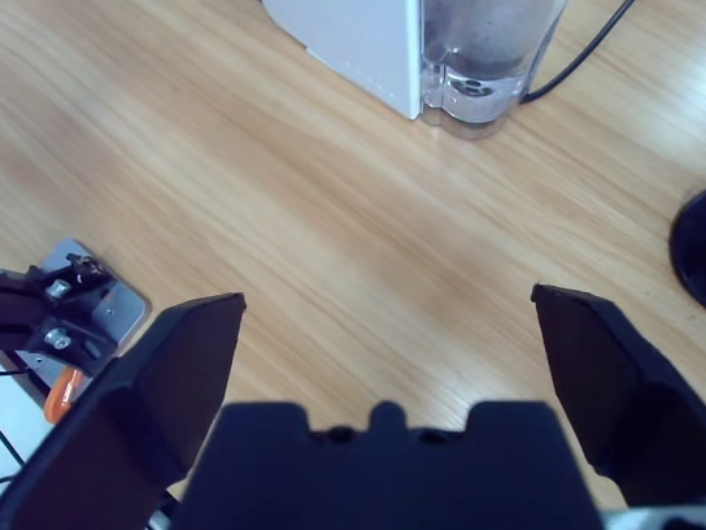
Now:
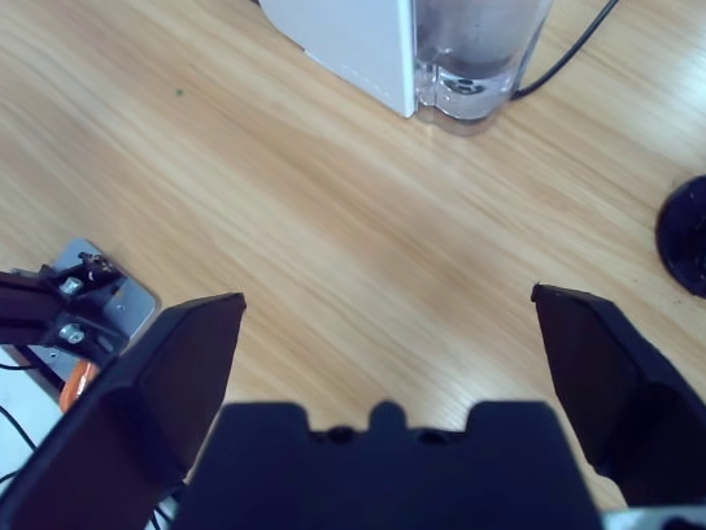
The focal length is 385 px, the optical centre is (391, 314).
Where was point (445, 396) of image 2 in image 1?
[444, 407]
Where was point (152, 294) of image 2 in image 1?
[143, 298]
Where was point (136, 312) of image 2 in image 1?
[126, 316]
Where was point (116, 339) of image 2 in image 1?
[103, 345]
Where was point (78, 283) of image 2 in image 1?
[66, 286]
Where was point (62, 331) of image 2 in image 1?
[48, 336]
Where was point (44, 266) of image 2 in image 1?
[32, 267]
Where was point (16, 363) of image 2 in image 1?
[2, 367]
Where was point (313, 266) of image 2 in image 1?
[311, 272]
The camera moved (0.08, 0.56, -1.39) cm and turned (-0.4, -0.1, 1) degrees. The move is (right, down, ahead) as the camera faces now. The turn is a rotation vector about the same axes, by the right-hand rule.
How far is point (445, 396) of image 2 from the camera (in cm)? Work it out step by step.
Same point in image 1: (444, 407)
Lens distortion: small
Corrected for the turn = (444, 407) rotated by (0.4, 0.1, -1) degrees = (446, 403)
Shift in y = 403 - 396 = 7 px, too small to triangulate
Depth by eye ≈ 32.6 cm
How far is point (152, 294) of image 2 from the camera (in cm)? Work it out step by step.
Same point in image 1: (143, 298)
Lens distortion: small
Corrected for the turn = (143, 298) rotated by (0.4, 0.1, -1) degrees = (144, 300)
Shift in x = 144 - 152 = -8 px, too small to triangulate
Depth by eye ≈ 35.7 cm
